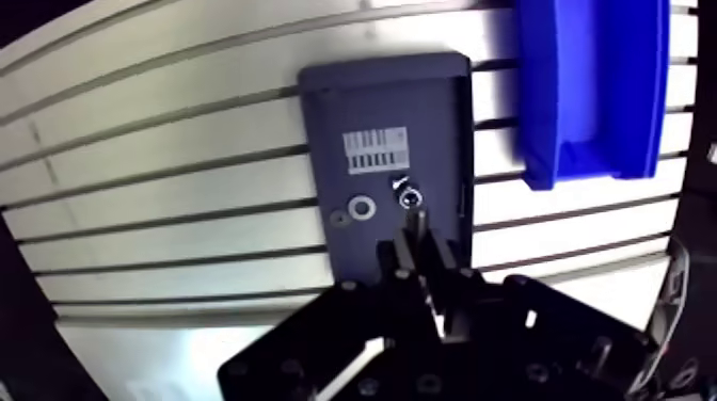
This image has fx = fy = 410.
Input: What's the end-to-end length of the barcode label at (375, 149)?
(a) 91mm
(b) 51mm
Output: (b)
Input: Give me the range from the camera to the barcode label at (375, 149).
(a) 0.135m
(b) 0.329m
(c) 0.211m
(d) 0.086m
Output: (b)
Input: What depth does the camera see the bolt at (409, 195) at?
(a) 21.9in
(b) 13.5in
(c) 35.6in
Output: (b)
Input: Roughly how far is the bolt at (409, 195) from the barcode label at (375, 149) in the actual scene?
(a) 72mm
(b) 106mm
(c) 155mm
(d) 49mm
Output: (d)
